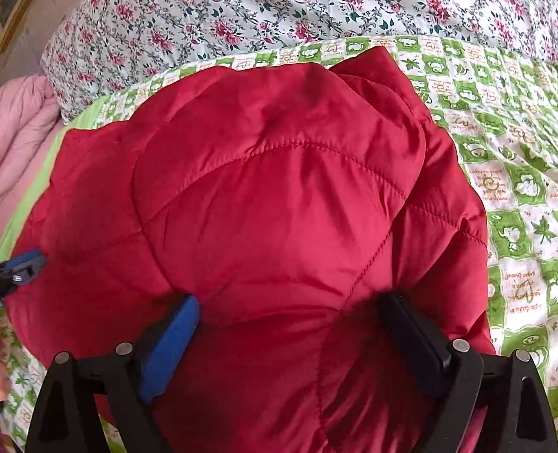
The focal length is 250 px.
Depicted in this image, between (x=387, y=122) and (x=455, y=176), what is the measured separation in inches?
1.82

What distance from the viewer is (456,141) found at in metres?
0.185

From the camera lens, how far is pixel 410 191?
10.8 cm

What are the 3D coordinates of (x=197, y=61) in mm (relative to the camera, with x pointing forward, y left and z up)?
(397, 164, 323)

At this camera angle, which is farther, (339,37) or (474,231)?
(339,37)

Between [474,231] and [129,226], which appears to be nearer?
[474,231]

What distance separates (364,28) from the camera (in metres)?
0.302

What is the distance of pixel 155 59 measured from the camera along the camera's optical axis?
0.400 m

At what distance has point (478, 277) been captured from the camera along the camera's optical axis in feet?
0.280

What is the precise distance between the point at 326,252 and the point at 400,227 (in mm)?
37

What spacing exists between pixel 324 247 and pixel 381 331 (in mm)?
45

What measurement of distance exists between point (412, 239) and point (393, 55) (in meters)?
0.330

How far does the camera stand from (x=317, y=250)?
10.2 cm

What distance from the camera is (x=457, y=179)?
104 millimetres

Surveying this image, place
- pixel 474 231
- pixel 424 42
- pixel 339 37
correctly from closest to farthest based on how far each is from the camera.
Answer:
pixel 474 231
pixel 424 42
pixel 339 37

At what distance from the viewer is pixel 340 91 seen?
0.124 metres

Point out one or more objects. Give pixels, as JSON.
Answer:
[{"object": "pale pink padded blanket", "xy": [5, 138]}]

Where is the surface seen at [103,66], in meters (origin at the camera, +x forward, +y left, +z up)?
(0.407, 0.438, 0.389)
